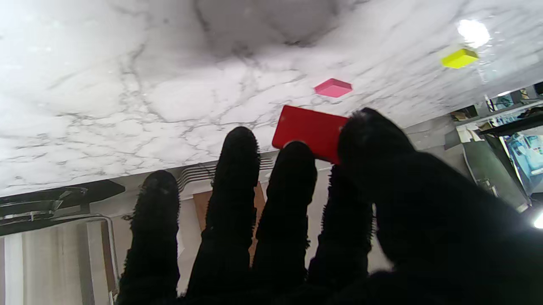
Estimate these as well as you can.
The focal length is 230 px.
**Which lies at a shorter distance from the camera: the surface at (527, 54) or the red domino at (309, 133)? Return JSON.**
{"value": "red domino at (309, 133)"}

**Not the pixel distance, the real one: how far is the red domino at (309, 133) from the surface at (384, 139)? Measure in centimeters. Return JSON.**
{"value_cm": 3.9}

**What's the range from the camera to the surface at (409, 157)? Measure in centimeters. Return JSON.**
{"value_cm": 6.4}

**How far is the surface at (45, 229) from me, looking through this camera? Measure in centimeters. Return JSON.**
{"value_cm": 39.6}

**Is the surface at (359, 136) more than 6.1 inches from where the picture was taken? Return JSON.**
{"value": false}

